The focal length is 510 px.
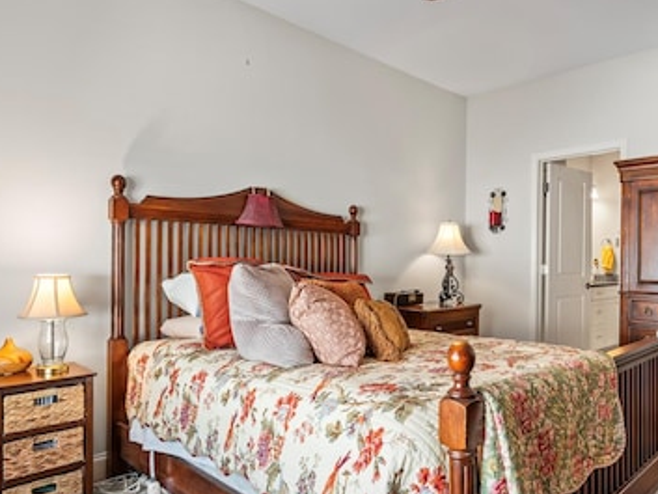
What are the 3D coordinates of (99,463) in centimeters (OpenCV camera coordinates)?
(-117, 115, 293)

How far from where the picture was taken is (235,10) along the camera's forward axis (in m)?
3.51

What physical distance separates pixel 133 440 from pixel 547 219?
3610 millimetres

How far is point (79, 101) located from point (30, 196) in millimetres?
550

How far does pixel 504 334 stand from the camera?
182 inches

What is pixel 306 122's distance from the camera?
152 inches

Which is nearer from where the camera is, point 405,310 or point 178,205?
point 178,205

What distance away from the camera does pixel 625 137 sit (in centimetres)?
379

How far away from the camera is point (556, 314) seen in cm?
448

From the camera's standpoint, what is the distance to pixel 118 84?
3074mm

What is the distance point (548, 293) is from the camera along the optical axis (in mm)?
4420

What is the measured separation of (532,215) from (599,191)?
2055mm

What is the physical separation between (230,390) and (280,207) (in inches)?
69.5

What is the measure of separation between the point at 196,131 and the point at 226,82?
39 centimetres

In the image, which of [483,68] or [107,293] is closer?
[107,293]

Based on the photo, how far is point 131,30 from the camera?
3127 mm

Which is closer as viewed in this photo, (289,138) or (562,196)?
(289,138)

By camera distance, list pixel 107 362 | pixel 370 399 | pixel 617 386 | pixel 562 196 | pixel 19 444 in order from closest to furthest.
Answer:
pixel 370 399, pixel 617 386, pixel 19 444, pixel 107 362, pixel 562 196

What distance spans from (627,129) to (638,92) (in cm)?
29

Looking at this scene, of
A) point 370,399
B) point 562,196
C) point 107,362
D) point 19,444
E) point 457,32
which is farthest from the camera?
point 562,196

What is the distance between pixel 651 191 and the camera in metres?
3.19

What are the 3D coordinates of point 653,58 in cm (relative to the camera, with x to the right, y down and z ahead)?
(249, -145, 363)

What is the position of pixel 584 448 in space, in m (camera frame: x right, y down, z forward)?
(0.90, 0.71, 1.66)
